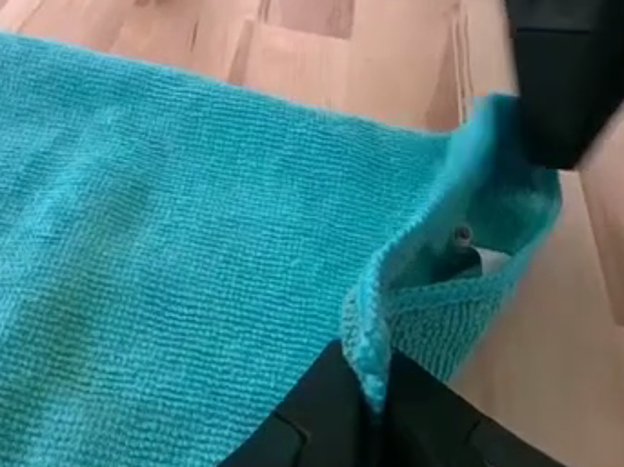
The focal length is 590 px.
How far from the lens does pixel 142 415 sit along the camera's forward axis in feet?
0.449

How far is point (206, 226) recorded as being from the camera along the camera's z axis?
173 mm

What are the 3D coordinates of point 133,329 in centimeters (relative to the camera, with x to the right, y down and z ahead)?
(-4.6, 2.5, 15.0)

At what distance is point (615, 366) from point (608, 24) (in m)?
0.098

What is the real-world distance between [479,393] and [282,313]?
0.057 m

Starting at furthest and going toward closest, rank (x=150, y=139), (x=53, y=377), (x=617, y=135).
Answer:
(x=617, y=135) → (x=150, y=139) → (x=53, y=377)

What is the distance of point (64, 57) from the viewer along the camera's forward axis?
0.673 ft

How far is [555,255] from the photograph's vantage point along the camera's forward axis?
0.192 m

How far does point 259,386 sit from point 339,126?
9.7 cm

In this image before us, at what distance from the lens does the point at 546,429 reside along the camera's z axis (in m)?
0.152

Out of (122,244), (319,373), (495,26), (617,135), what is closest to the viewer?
(319,373)

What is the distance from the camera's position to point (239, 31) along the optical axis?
0.796ft

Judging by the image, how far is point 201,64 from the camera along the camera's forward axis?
8.87 inches

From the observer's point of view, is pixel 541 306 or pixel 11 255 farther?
pixel 541 306

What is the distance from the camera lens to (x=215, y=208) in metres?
0.178

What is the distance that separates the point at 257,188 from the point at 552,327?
3.87 inches

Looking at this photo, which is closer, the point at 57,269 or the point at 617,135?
the point at 57,269

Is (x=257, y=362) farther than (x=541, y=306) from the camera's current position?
No

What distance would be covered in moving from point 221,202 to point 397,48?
0.119m

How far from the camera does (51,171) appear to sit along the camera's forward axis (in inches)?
6.93

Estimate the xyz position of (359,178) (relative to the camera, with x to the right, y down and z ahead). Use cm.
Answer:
(1.5, -1.7, 19.1)

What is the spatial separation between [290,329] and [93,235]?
0.061 meters

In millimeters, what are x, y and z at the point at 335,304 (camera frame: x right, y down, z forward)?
(7, 20, 163)
